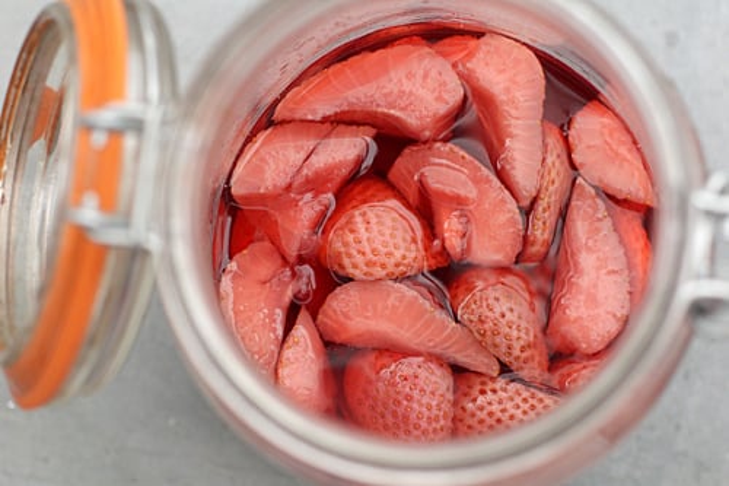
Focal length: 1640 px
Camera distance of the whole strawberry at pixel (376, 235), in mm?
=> 313 mm.
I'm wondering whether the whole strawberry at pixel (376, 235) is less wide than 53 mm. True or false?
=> True.
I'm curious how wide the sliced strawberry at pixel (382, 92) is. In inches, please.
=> 0.6 in.
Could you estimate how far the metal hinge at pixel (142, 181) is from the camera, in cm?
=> 28.0 cm.
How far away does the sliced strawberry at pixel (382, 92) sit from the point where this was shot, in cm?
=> 31.3 cm.
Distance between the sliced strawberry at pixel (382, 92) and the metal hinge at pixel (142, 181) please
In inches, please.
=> 2.2 in.
